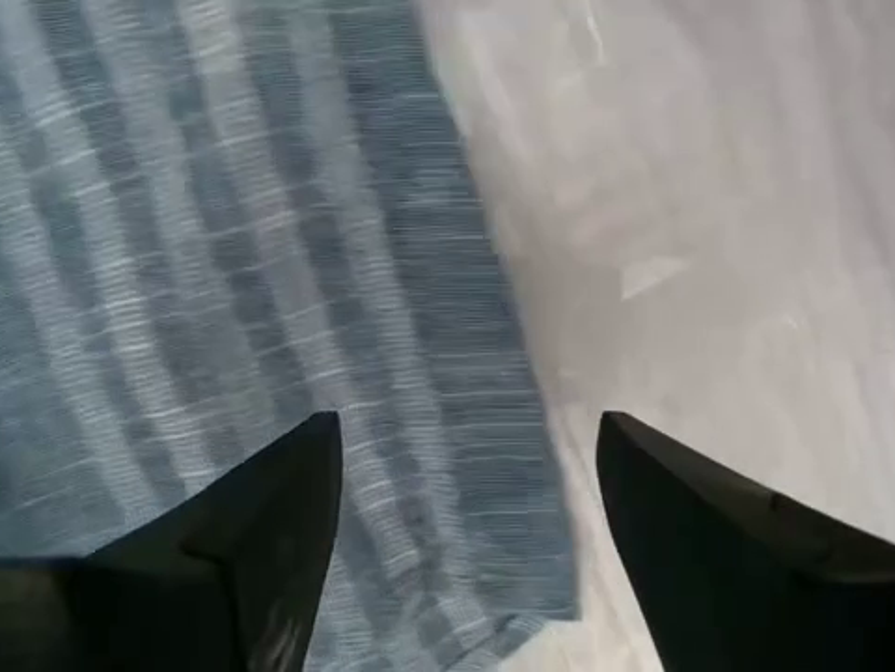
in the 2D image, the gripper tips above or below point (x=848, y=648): above
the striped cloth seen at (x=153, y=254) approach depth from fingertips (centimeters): 2.3
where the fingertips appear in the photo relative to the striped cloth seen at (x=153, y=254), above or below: below
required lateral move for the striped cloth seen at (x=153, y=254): left
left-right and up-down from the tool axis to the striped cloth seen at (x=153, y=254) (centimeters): 6.2 left, 2.9 up
